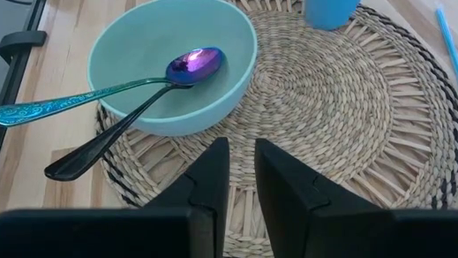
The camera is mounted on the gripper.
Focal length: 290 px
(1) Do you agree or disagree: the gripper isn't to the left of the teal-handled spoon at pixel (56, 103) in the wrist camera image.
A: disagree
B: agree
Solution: B
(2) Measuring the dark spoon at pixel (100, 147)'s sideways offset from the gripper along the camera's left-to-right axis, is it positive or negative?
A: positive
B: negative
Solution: B
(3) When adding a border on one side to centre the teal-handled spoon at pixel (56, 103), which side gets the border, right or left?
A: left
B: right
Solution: A
